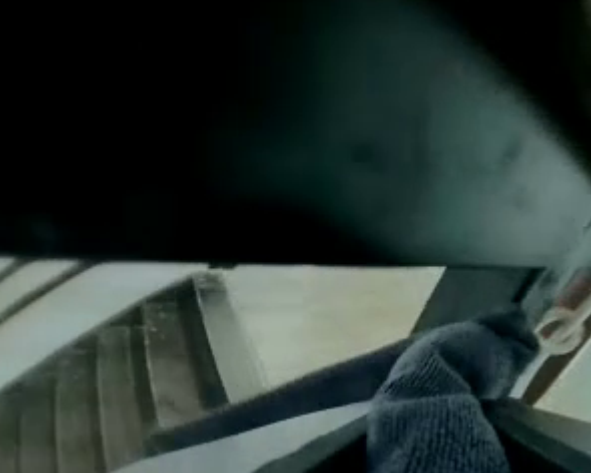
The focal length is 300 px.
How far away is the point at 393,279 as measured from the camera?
6.881 ft

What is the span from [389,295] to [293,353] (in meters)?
0.88

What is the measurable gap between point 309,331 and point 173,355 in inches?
23.71

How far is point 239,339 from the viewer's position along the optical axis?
1.27 metres

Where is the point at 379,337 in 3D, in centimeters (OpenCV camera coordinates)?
(41.2, 53.4, 150.2)

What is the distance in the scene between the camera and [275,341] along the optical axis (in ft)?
4.37

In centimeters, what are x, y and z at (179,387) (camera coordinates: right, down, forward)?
(-48.4, 56.3, 117.8)

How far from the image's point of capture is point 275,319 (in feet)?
4.78

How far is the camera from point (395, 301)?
1850 mm

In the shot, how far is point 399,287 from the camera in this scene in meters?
2.02

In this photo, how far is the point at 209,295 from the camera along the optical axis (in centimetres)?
147.0

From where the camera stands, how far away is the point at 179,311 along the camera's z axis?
154.9 cm

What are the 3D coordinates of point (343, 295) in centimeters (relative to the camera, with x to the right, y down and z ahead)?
(26.9, 34.8, 177.5)

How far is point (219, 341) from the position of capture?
1.23 m
